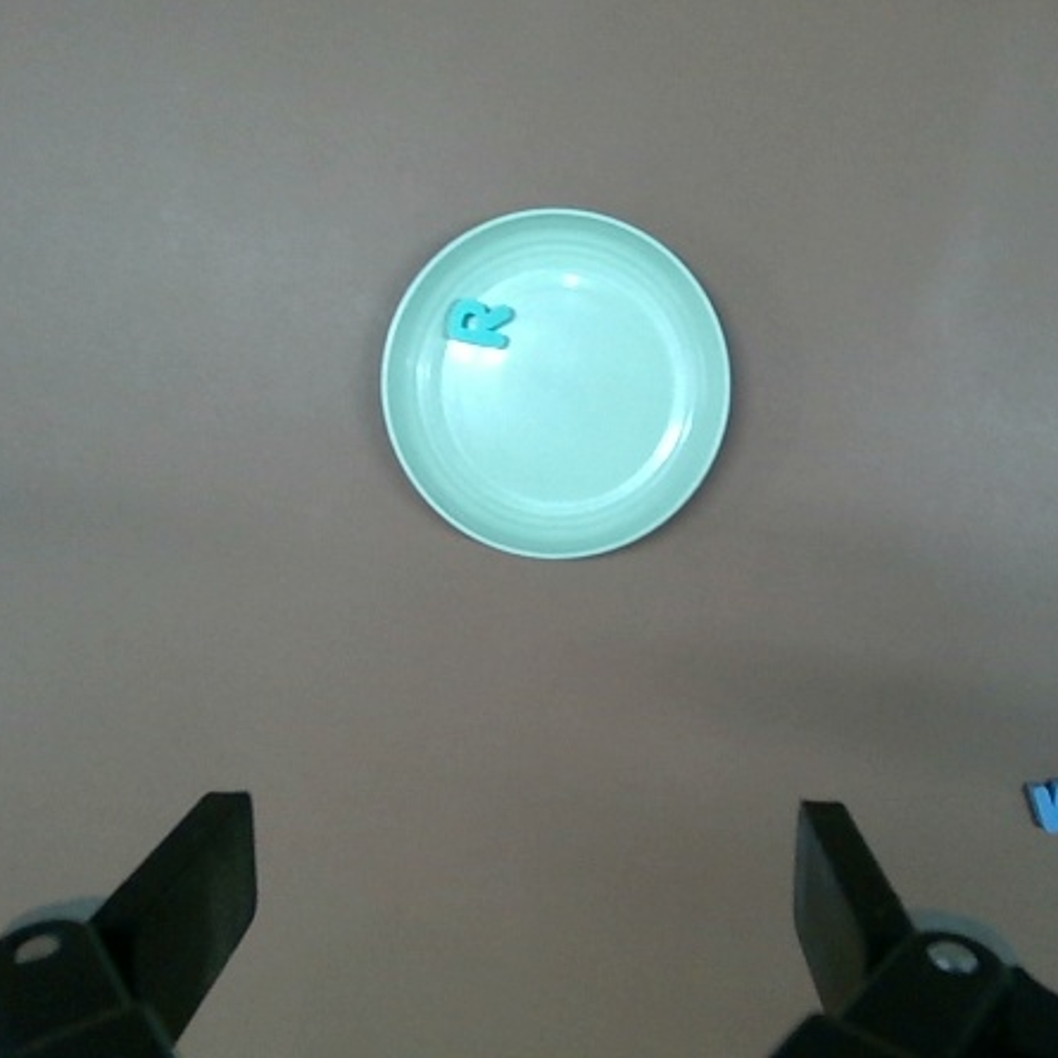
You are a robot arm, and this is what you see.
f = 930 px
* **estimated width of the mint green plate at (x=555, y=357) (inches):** 8
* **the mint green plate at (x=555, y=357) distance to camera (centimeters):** 55
